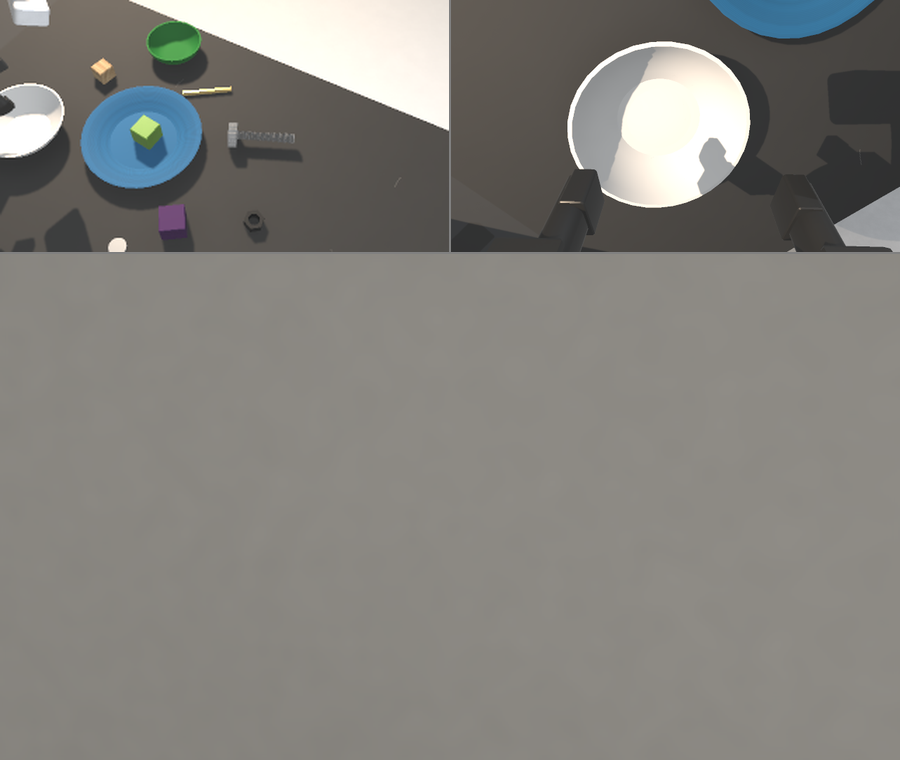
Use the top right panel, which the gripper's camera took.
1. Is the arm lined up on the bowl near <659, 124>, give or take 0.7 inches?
No
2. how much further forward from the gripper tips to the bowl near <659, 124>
100 millimetres in the pointing direction.
